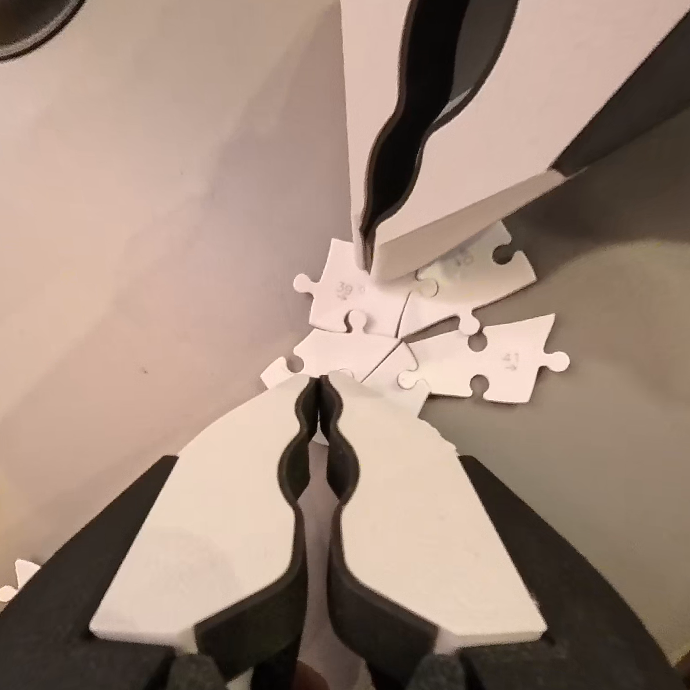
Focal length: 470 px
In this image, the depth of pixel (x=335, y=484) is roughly 10.2 cm.
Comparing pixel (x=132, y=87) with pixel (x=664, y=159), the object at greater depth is pixel (x=132, y=87).
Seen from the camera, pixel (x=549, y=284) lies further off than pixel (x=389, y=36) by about 4.3 cm.
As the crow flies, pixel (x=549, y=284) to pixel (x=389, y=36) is 7.8 cm.
